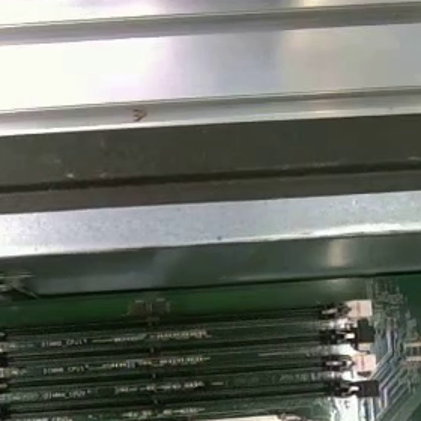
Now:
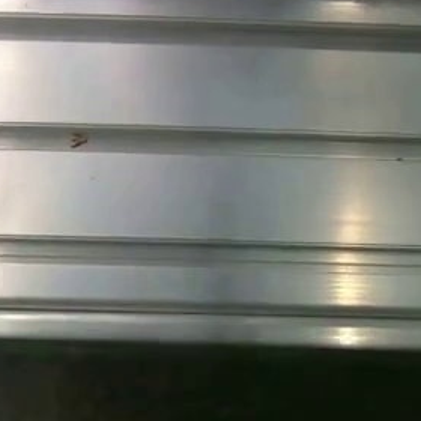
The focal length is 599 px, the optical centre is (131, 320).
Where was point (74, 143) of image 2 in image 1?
[136, 117]
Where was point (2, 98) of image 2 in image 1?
[81, 85]
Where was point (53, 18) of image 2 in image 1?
[112, 21]
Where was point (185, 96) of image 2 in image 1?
[219, 73]
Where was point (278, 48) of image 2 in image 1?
[287, 30]
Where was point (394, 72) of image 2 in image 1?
[378, 41]
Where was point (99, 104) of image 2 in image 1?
[154, 84]
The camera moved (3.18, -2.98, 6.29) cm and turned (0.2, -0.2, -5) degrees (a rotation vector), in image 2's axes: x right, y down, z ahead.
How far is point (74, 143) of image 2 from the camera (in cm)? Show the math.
Match in image 1: (136, 117)
Lens distortion: small
Without the rotation = (136, 117) rotated by (-0.2, 0.2, 5) degrees = (156, 121)
Disparity in x = 156 - 74 = 82 px
Pixels from centre = 156 - 131 = 25 px
Depth = (focal length * move right - pixels from centre * move ahead) / disparity = (599 * 3.18 - 25 * 6.29) / 82 = (1904.82 - 157.25) / 82 = 1747.57 / 82 = 21.3 cm
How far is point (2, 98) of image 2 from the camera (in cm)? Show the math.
Match in image 1: (81, 85)
Lens distortion: small
Without the rotation = (81, 85) rotated by (-0.2, 0.2, 5) degrees = (104, 84)
Disparity in x = 104 - 2 = 102 px
Pixels from centre = 104 - 131 = -27 px
Depth = (focal length * move right - pixels from centre * move ahead) / disparity = (599 * 3.18 - (-27) * 6.29) / 102 = (1904.82 - (-169.83)) / 102 = 2074.65 / 102 = 20.3 cm
